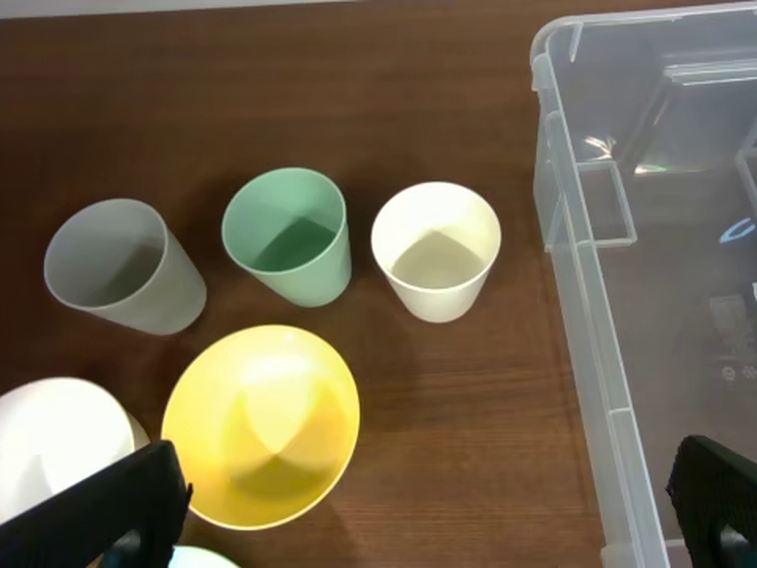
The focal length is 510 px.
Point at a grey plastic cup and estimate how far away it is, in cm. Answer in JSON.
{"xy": [122, 275], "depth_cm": 36.0}
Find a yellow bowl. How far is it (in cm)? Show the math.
Position in the image: (262, 409)
Opposite edges: (229, 337), (299, 513)
Apparent size = √((299 - 229)² + (513 - 337)²) = 189 px
True size ≈ 11.7 cm
Distance from the camera = focal length · true size / apparent size = 510 · 11.7 / 189 = 31.6 cm
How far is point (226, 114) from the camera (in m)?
0.465
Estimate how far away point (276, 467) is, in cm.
33.5
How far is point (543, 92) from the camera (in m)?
0.290
